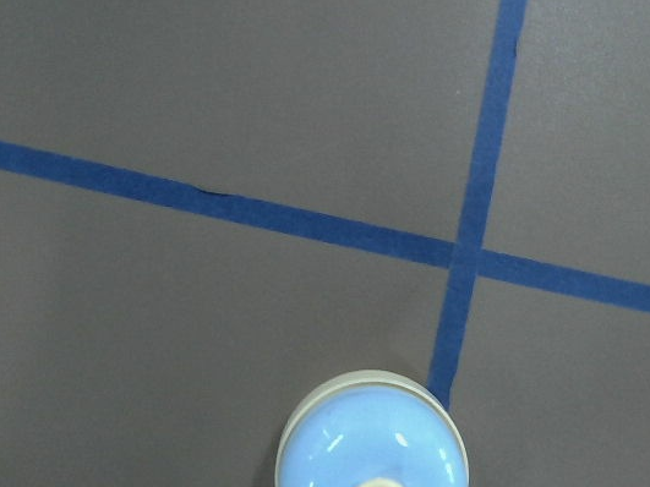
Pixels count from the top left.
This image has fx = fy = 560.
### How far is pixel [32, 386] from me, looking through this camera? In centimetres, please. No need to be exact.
20

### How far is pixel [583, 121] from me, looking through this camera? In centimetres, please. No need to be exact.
21

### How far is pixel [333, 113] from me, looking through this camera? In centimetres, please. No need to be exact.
21

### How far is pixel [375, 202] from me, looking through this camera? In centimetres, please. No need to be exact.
21

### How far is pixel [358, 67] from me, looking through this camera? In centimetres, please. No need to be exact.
21

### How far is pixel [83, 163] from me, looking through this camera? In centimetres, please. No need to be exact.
21

